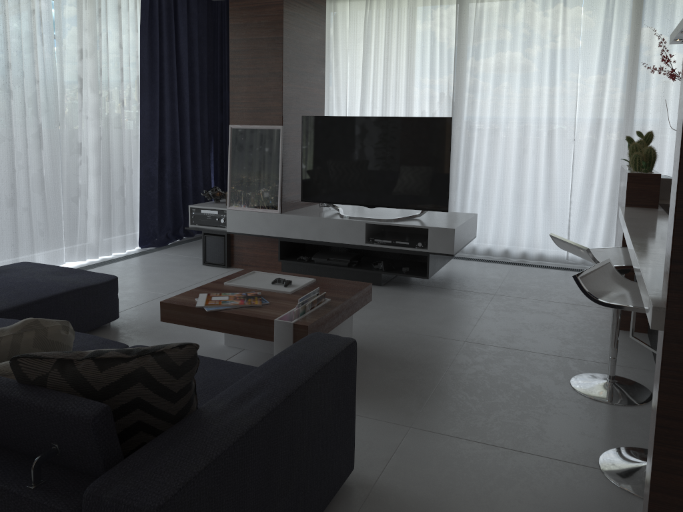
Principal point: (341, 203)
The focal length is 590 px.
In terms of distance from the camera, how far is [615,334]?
272cm

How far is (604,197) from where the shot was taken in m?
5.19

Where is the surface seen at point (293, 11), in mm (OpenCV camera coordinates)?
(-388, -1539, 4725)

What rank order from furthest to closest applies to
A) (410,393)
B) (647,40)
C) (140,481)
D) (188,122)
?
1. (188,122)
2. (647,40)
3. (410,393)
4. (140,481)

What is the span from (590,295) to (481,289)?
2.54 m

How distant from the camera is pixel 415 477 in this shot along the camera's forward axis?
6.66 feet

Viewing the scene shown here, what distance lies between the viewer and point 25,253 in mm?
4560

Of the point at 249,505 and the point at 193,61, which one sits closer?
the point at 249,505

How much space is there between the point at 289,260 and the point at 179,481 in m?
3.61

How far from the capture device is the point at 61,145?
477cm

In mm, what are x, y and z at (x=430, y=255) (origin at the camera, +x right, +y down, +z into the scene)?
(648, 376, 4290)

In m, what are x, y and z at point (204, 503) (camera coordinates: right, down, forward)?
(-0.28, 0.61, 1.20)

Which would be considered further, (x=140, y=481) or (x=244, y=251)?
(x=244, y=251)

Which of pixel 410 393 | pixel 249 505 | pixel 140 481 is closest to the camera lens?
pixel 140 481

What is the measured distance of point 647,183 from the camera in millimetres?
3458

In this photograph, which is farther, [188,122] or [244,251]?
[188,122]

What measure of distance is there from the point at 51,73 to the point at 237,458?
13.9 feet

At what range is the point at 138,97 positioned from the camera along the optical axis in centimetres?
552

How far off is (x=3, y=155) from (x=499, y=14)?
168 inches

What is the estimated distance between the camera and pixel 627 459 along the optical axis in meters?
2.14

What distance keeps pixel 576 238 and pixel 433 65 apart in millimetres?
2075

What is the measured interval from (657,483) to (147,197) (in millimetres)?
5064

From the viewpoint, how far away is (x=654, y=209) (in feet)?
11.2
